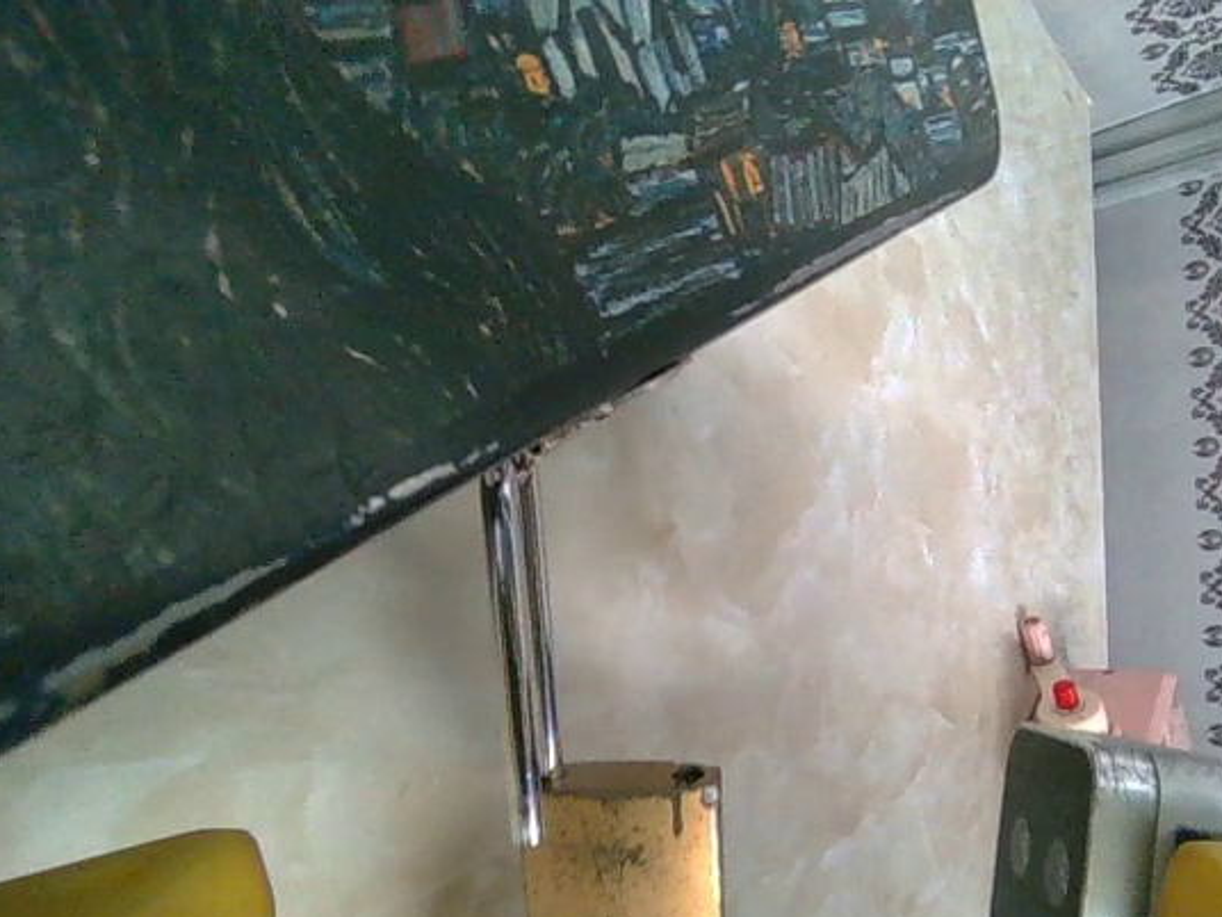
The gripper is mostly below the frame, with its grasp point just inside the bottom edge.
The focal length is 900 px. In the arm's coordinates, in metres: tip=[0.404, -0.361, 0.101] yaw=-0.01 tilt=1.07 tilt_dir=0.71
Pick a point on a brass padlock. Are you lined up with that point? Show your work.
Brass padlock: pixel (618, 833)
Spot straight below the gripper: (296, 817)
Error right in the image ≈ 0.022 m
Error up in the image ≈ -0.001 m
Image right, in the arm's axes = (cos(yaw), sin(yaw)) = (cos(-0.01), sin(-0.01)) = (1.000, -0.010)
Image up, in the arm's axes = (-sin(yaw), cos(yaw)) = (0.010, 1.000)
Move = error right × image right + error up × image up = 0.022 × (1.000, -0.010) + (-0.001) × (0.010, 1.000) = (0.022, -0.001) m
New position = tip + move = (0.404, -0.361) + (0.022, -0.001) = (0.426, -0.362) m
Distance to move = √(0.022² + (-0.001)²) = 0.022 m
Lined up (within 0.02 m)? 0.022 ≥ 0.02, so no
